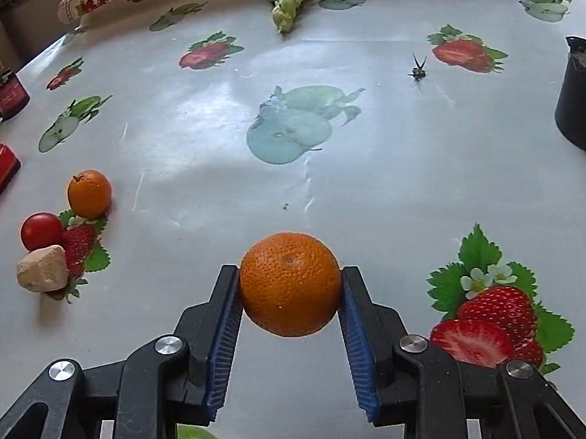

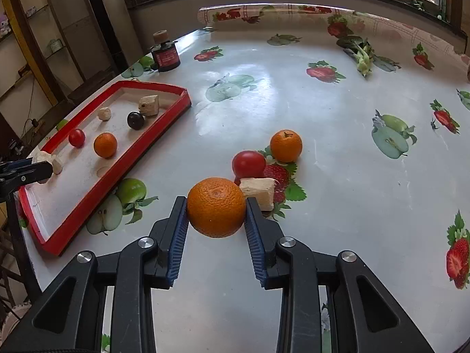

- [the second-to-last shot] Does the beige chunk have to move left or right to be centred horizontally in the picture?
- right
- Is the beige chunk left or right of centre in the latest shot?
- left
